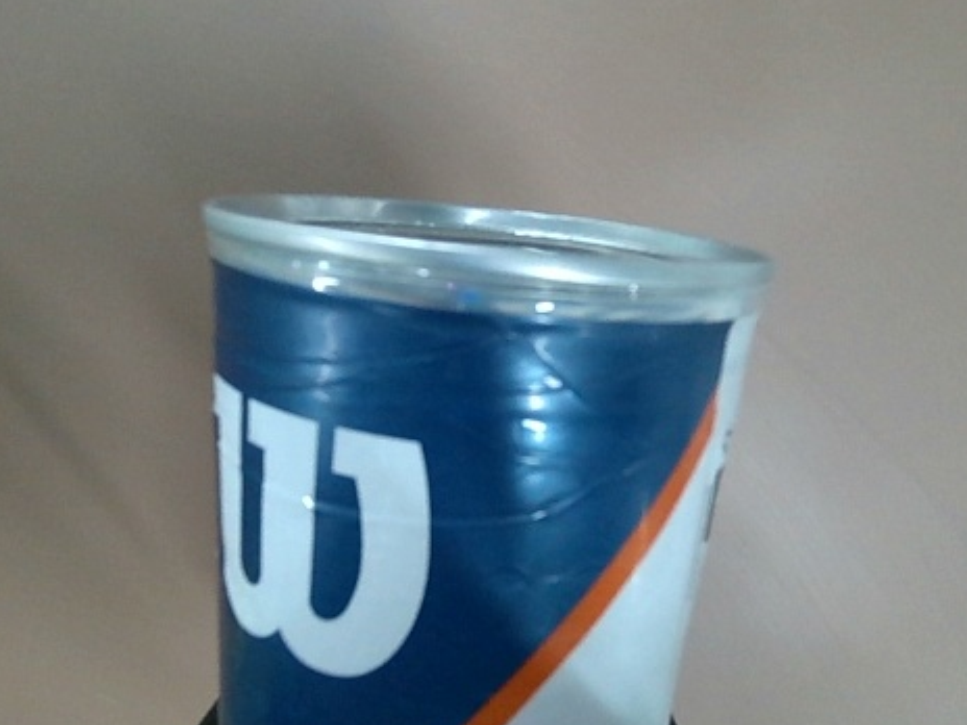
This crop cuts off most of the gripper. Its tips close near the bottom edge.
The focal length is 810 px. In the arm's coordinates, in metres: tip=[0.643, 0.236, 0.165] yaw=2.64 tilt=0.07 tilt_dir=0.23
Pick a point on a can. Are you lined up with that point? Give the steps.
Can: at (478, 401)
Spot straight below the gripper: (486, 499)
Gap right in the picture ≈ 0.012 m
Gap up in the picture ≈ 0.072 m
Picture right, in the arm's axes = (cos(yaw), sin(yaw)) = (cos(2.64), sin(2.64)) = (-0.877, 0.481)
Picture up, in the arm's axes = (-sin(yaw), cos(yaw)) = (-0.481, -0.877)
Move = gap right · picture right + gap up · picture up = 0.012 · (-0.877, 0.481) + 0.072 · (-0.481, -0.877) = (-0.045, -0.057) m
Goal = tip + move = (0.643, 0.236) + (-0.045, -0.057) = (0.598, 0.179) m
Distance to move = √((-0.045)² + (-0.057)²) = 0.073 m
Lined up (within 0.02 m)? 0.073 ≥ 0.02, so no
